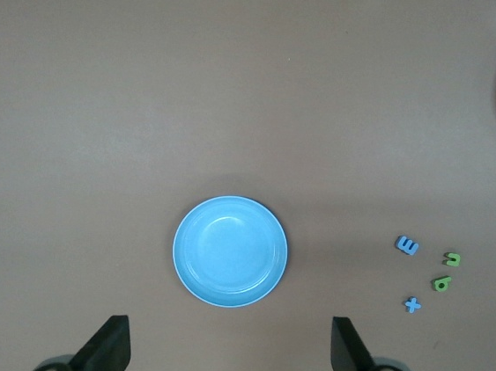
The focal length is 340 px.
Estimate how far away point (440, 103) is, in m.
0.605
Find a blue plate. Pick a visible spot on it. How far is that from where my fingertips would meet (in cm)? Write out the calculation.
Where the fingertips would meet: pixel (230, 336), depth ≈ 16.4 cm
Blue plate: pixel (230, 251), depth ≈ 61.7 cm
Forward = object depth - fingertip depth = 61.7 - 16.4 = 45.3 cm
Right of the fingertips ≈ -2.9 cm
Down from the fingertips ≈ 1.7 cm
Distance = √(forward² + right² + down²) = √(45.3² + (-2.9)² + 1.7²) = 45.4 cm
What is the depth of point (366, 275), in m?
0.634
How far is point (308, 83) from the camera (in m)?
0.595
